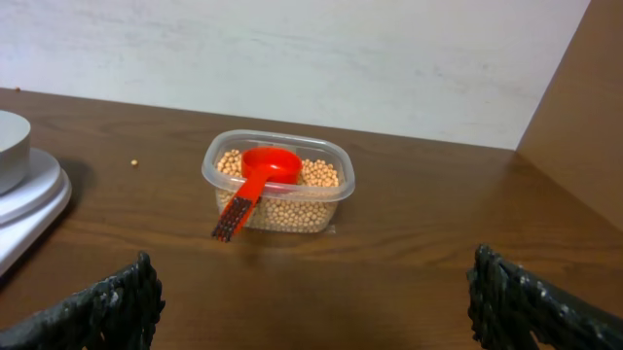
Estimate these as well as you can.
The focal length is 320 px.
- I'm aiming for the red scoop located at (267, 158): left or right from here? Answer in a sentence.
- Compared with the jaws, the red scoop located at (267, 158) is off to the left.
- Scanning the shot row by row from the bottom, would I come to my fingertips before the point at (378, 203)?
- Yes.
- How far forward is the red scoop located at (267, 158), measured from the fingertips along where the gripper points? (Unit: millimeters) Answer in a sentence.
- Only counting the approach direction, the red scoop located at (267, 158) is forward of the fingertip plane by 252 millimeters.
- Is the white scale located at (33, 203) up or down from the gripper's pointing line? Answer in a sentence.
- For pointing at the white scale located at (33, 203), the required vertical shift in the gripper frame is down.
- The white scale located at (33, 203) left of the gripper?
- Yes
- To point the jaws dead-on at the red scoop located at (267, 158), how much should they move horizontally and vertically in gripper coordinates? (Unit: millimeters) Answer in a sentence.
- To line the gripper up with the red scoop located at (267, 158) in its own frame, it should move 47 millimeters to the left and 59 millimeters down.
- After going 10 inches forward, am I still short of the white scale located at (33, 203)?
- No
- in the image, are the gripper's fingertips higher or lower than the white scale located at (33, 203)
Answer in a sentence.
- The gripper's fingertips are lower in the image.
